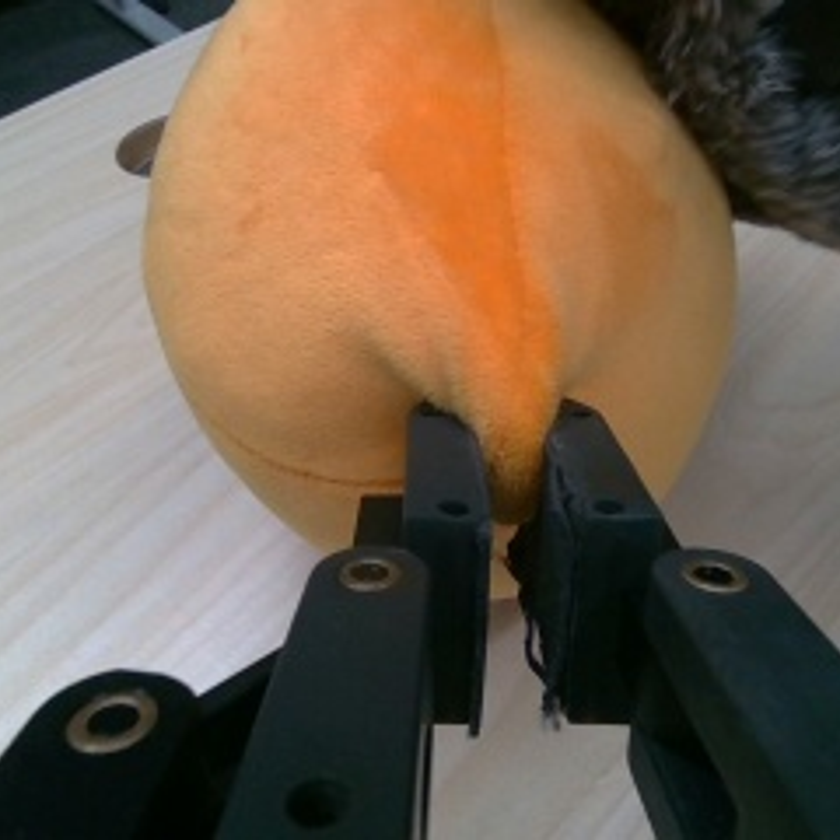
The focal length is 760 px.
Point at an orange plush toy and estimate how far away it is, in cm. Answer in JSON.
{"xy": [442, 225], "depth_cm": 8.8}
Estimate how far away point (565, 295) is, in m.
0.090
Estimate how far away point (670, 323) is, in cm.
10.8
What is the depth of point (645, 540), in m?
0.074
